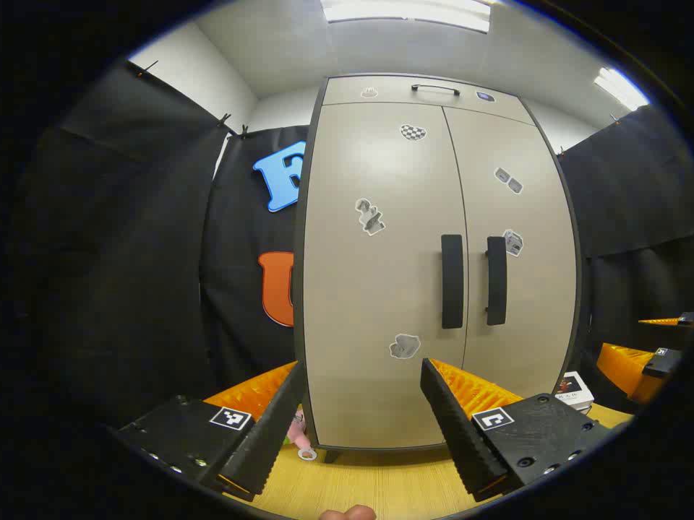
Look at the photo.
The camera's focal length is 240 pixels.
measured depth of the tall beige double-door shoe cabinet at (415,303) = 310 mm.
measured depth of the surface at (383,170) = 332 mm.
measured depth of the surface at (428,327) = 304 mm.
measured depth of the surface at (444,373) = 117 mm.
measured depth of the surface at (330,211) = 332 mm.
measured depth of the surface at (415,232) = 319 mm.
